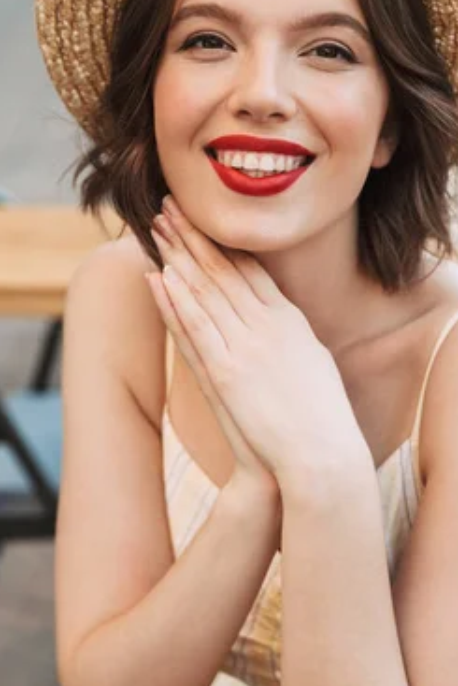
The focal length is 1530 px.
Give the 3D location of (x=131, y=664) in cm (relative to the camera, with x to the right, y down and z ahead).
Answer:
(-9, 29, 137)

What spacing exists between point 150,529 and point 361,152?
43cm

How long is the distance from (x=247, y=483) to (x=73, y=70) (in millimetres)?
541

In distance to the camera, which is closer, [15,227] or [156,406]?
[156,406]

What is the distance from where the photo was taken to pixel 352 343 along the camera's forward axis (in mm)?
1615

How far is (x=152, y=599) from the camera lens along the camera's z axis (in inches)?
54.4

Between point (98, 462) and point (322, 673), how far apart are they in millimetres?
406

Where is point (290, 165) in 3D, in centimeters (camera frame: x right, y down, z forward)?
(6, -16, 141)

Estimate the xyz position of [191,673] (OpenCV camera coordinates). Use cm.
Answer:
(-3, 30, 137)

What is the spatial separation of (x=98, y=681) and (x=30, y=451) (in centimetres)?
131

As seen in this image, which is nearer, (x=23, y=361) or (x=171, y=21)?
(x=171, y=21)

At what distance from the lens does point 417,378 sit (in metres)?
1.54

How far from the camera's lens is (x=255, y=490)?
136 cm

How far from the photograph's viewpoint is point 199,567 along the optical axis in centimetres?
135

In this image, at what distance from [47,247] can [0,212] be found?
0.17 m

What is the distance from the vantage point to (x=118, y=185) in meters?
1.63

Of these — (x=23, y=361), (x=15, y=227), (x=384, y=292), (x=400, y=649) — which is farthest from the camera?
(x=23, y=361)

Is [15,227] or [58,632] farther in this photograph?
[15,227]

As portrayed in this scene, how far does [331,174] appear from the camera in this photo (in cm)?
143

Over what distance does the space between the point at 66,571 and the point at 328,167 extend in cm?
47

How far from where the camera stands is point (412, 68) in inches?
57.8

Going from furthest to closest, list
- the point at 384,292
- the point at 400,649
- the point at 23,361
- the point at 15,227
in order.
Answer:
the point at 23,361
the point at 15,227
the point at 384,292
the point at 400,649

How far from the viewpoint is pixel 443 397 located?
58.1 inches
